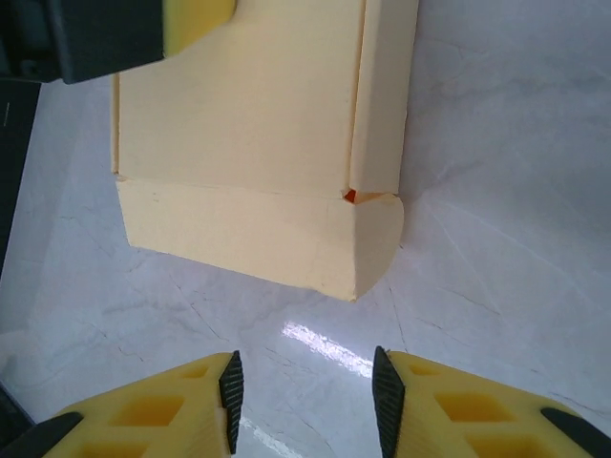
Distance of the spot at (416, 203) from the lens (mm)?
159 mm
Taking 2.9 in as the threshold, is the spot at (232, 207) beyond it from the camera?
yep
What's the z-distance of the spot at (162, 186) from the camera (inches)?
7.3 in
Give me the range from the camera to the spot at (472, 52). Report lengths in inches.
5.6 in
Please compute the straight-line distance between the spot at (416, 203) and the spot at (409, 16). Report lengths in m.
0.073 m
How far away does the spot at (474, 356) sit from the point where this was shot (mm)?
150 mm
